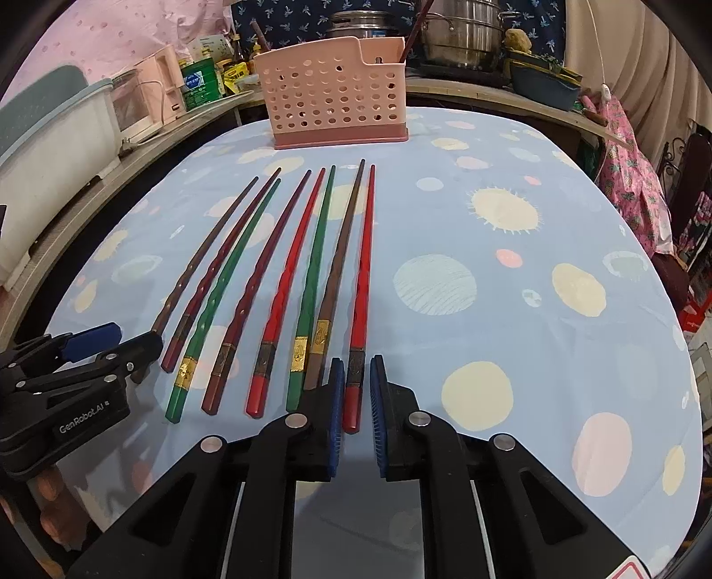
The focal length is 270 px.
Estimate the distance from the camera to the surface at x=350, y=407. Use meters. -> Roughly 0.117 meters.
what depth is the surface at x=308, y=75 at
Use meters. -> It's 0.244 meters away.
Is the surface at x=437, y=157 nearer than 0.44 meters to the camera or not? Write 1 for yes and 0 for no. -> 1
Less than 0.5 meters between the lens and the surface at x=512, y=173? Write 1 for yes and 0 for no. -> 1
